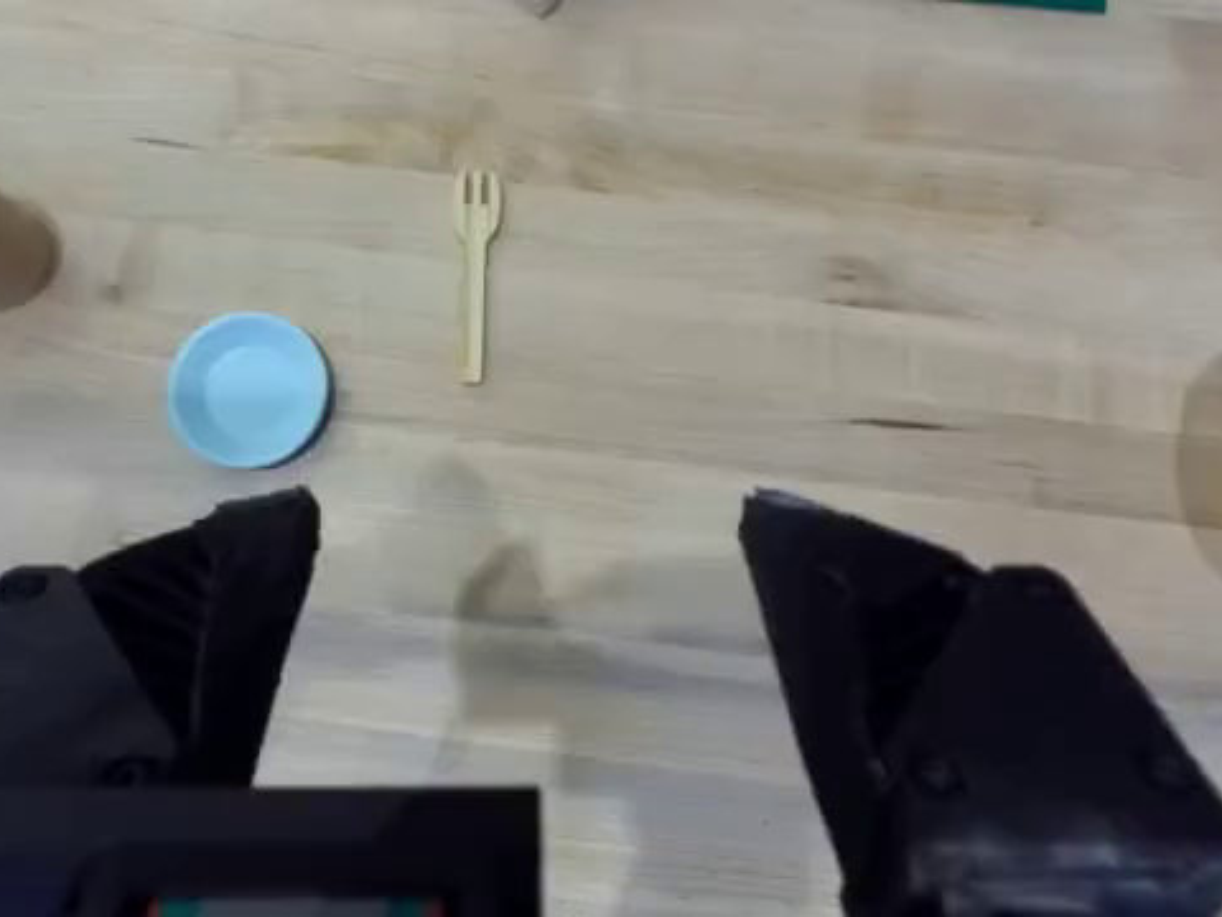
Input: how wide would u say the light-blue plate @ [250, 378] is
A: 14.0 centimetres B: 24.9 centimetres C: 7.9 centimetres
Output: C: 7.9 centimetres
Input: The fork @ [477, 205] is how far from the camera?
A: 80.4 centimetres B: 135.3 centimetres C: 47.7 centimetres
Output: C: 47.7 centimetres
Input: For this image, determine the depth of the light-blue plate @ [250, 378].
A: 46.4 centimetres B: 13.4 centimetres C: 7.2 centimetres D: 24.9 centimetres
Output: A: 46.4 centimetres
